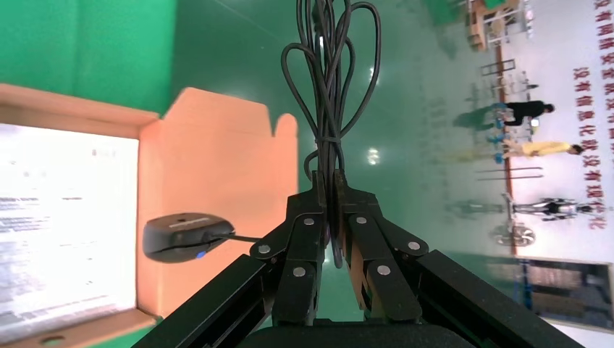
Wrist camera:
100 mm — is the spot at (376, 330) closer than that to the camera?
Yes

Tell me the distance from the viewpoint to the spot at (195, 331). No need to be exact.
I'd say 72 mm.

Is it the spot at (198, 269) or the spot at (51, 181) that's farther from the camera?
Looks like the spot at (198, 269).

Could you estimate how far the spot at (127, 200) is from the camera? No need to be exact.
The camera is 428 mm from the spot at (127, 200).

What is the distance between the spot at (51, 181) and the spot at (127, 200), measured point to point? No need to be exact.
Roughly 89 mm.

Can you tell if the spot at (449, 317) is more than 140 mm away from the camera?
No

How far does the spot at (371, 259) lie from the point of view of this shot? No need to be exact.
Close to 92 mm.

